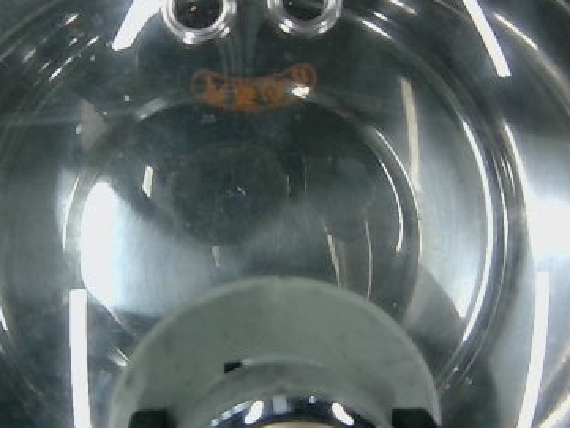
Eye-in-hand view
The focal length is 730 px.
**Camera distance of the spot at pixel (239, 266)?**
21.3 cm.

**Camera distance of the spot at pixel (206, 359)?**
15.0 cm.

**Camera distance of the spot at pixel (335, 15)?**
19.3 cm.

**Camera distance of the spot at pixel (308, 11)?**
19.3 cm.

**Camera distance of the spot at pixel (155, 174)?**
20.7 cm.

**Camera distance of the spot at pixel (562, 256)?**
21.0 cm.

